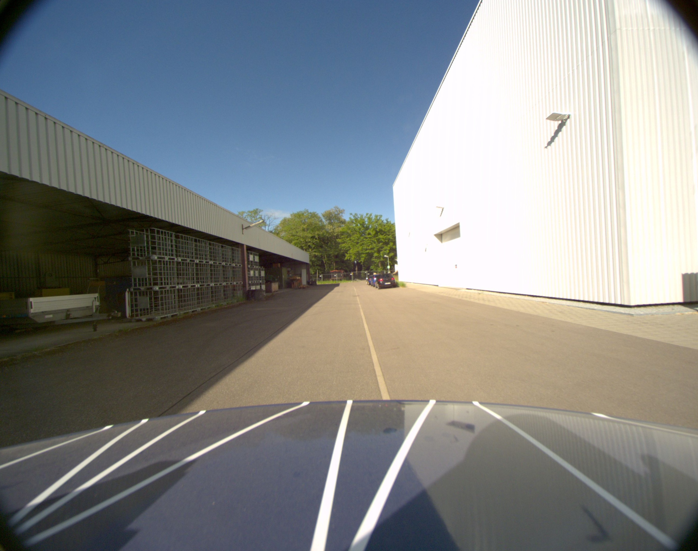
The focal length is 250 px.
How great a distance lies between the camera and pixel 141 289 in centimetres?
961

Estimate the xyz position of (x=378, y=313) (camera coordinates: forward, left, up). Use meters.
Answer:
(10.12, -1.18, -1.47)

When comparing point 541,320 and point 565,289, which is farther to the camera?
point 565,289

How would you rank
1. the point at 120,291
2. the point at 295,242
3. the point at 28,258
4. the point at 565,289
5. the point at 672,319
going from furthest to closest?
the point at 295,242 → the point at 28,258 → the point at 120,291 → the point at 565,289 → the point at 672,319

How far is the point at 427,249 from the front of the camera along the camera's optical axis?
22.6m

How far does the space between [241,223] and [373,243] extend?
36.8 meters

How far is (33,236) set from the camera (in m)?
13.1

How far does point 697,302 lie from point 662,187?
3037 millimetres

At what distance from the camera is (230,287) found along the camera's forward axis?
57.2 feet

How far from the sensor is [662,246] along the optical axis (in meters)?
6.24

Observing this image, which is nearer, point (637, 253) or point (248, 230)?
point (637, 253)

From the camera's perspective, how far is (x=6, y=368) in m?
4.85

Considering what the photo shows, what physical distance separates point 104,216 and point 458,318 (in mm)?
17122

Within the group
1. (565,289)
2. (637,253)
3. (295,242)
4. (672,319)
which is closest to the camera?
(672,319)

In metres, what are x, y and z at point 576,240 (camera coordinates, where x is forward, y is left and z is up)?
(7.68, -7.09, 1.18)

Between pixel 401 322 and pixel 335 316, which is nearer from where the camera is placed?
pixel 401 322

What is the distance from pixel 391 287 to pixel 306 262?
2169 centimetres

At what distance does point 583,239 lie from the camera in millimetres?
7447

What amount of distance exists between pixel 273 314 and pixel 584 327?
10369 millimetres

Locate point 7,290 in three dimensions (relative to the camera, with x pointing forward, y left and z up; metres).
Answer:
(15.35, 21.43, -0.78)

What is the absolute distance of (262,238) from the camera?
2028 centimetres

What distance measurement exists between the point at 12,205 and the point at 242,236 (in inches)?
362

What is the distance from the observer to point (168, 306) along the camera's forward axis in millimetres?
9820
